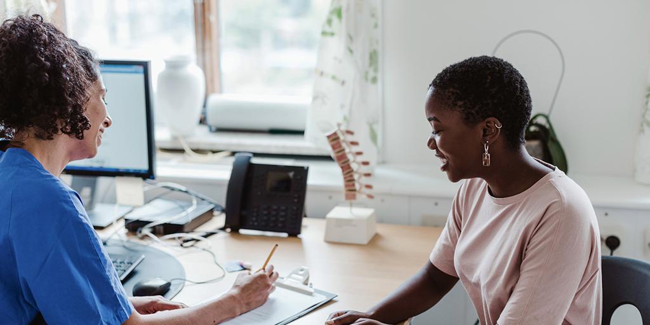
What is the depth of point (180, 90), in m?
2.484
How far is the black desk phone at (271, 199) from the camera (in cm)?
197.5
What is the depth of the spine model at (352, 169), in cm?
192.1
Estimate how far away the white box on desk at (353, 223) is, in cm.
190.0
